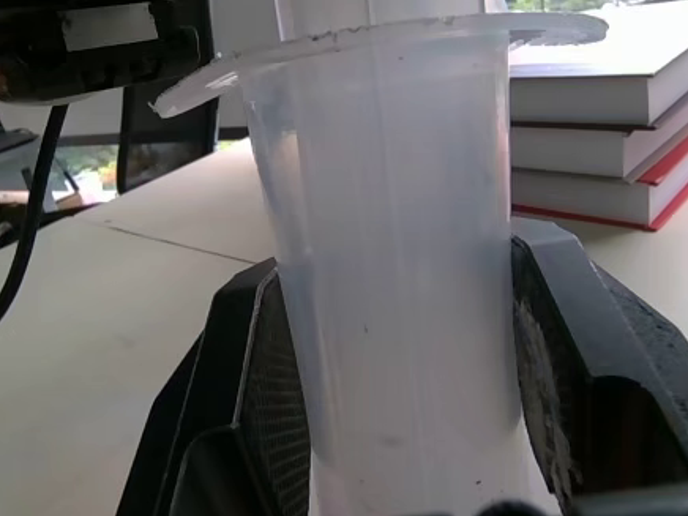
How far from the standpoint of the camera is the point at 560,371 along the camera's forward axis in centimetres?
6.7

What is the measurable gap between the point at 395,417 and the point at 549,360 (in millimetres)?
25

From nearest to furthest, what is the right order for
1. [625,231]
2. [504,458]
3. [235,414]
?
1. [235,414]
2. [504,458]
3. [625,231]

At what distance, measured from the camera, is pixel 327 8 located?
3.01 inches

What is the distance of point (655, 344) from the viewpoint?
0.066 m

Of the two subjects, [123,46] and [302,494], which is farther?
[123,46]

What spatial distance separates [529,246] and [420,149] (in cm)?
2.0

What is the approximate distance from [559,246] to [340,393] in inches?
1.42

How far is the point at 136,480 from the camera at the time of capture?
0.062 m

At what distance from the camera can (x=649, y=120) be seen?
1.195 feet

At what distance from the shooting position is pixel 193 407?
6.6cm

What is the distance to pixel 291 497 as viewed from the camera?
0.076 meters

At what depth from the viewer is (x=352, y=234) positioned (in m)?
0.080

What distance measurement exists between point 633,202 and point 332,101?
362 millimetres

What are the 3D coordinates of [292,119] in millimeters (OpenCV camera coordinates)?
(-6, -18, 78)

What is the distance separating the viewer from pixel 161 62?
13.3 centimetres

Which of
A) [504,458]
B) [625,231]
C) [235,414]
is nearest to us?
[235,414]

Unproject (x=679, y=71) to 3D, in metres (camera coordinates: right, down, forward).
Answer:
(0.208, -0.115, 0.381)

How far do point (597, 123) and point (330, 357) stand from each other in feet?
1.150

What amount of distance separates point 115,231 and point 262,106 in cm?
55.4

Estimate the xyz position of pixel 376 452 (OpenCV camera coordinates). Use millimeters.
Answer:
(5, 28, 91)

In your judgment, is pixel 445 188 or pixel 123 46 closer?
pixel 445 188
